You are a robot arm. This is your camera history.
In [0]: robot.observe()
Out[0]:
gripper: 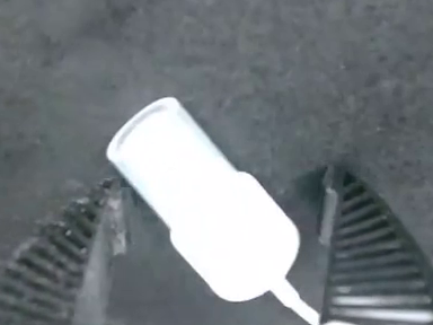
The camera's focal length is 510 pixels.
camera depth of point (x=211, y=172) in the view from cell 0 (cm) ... 11.9
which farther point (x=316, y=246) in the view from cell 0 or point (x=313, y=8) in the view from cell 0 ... point (x=316, y=246) in the view from cell 0
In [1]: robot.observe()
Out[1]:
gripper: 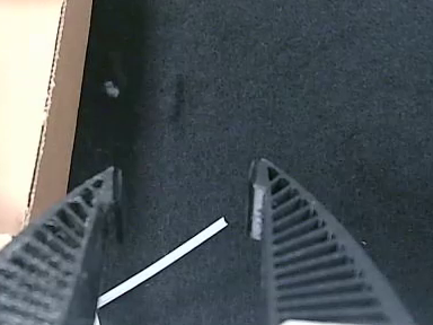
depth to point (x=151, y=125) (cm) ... 21.7
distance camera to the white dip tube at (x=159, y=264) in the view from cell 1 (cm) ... 20.1
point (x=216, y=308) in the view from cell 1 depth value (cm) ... 19.7
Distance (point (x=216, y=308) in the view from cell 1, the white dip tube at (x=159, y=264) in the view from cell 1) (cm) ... 2.6
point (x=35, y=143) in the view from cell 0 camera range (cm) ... 11.5
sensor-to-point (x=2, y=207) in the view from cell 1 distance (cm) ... 20.4
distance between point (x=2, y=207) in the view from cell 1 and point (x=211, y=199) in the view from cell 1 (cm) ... 8.5
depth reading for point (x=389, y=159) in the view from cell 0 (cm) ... 12.4
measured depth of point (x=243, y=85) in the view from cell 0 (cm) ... 11.0
